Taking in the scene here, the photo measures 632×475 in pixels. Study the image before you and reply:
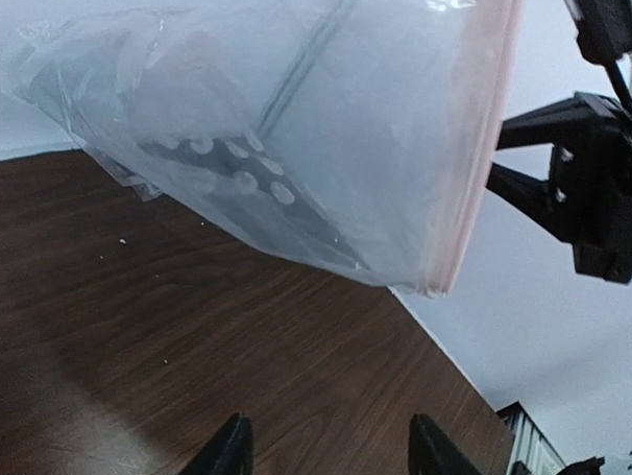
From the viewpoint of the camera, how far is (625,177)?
0.106 meters

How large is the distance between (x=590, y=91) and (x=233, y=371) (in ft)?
1.874

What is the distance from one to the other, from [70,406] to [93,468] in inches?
1.95

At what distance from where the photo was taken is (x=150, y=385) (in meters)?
0.250

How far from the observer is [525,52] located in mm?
402

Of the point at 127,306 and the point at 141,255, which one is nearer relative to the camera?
the point at 127,306

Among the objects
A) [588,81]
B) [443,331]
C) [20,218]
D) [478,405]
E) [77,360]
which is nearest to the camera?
[77,360]

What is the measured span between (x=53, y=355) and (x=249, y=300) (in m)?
0.211

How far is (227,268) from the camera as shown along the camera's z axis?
38.5 centimetres

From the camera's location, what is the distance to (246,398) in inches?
11.45

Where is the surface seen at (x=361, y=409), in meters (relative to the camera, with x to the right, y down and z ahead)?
(0.049, 0.187, 0.348)

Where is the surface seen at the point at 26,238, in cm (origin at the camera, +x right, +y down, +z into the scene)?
(-27.8, -0.2, 25.9)

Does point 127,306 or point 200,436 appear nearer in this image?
point 200,436

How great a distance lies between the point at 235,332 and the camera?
13.15 inches

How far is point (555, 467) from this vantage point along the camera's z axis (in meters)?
0.445

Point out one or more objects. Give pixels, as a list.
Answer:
- bag (298, 145)
- pinkish zipper (471, 186)

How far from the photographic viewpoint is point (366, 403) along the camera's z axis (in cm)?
35.8

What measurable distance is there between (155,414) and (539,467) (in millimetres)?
599
